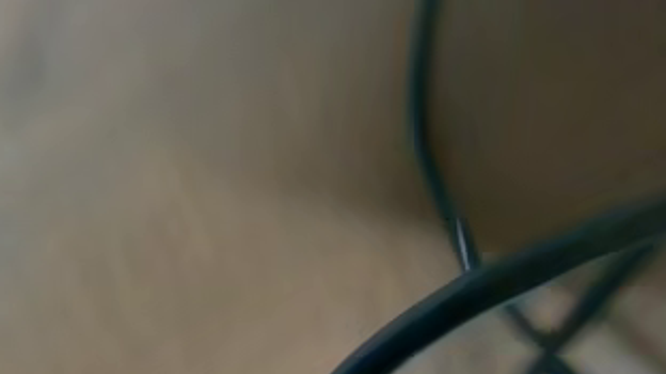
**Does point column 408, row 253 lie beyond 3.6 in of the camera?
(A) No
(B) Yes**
B

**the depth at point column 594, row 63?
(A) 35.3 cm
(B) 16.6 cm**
B

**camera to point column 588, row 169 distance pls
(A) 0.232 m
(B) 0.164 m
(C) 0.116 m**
B

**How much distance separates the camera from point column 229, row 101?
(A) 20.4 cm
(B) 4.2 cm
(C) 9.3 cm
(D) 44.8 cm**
A

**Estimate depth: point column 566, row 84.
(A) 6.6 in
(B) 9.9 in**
A

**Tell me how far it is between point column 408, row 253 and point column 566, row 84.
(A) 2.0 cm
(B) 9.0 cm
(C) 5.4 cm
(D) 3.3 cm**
C

